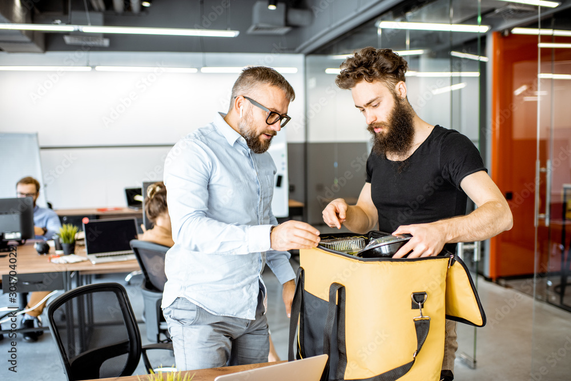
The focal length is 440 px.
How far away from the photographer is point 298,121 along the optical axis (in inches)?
305

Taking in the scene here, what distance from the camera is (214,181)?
1.56 m

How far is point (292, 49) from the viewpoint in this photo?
25.0 feet

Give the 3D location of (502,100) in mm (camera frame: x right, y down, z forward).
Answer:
(2621, -1084, 5297)

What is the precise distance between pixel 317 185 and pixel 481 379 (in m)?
4.06

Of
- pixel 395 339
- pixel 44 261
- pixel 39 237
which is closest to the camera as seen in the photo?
pixel 395 339

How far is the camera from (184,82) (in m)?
7.54

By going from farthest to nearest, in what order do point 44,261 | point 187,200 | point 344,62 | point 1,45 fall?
point 1,45 → point 44,261 → point 344,62 → point 187,200

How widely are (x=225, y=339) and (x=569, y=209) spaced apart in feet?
11.2

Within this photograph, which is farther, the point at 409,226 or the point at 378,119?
the point at 378,119

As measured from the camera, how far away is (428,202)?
163 cm

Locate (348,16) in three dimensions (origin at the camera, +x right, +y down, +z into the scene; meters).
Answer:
(0.72, -1.97, 4.98)

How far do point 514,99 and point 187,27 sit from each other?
16.5 feet

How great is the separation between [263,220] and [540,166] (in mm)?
4080

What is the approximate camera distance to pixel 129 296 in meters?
5.26

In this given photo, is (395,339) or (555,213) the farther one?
(555,213)

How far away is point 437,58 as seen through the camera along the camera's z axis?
379cm

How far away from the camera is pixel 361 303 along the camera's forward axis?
1080 mm

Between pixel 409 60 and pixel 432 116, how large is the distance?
584mm

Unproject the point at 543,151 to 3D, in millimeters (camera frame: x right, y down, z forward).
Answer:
(2743, -412, 4648)

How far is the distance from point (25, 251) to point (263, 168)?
3.21m

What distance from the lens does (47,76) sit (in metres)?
7.14
